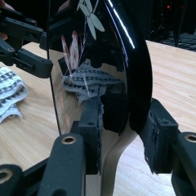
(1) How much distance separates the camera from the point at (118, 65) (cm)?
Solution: roughly 8.4 centimetres
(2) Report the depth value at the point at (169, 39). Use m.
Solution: roughly 1.860 metres
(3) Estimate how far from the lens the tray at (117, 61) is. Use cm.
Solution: roughly 8.5 centimetres
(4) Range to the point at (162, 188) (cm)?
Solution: roughly 21.6 centimetres
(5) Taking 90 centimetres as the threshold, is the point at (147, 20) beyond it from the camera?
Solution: yes
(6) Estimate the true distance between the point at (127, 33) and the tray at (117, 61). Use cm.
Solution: roughly 1.4 centimetres
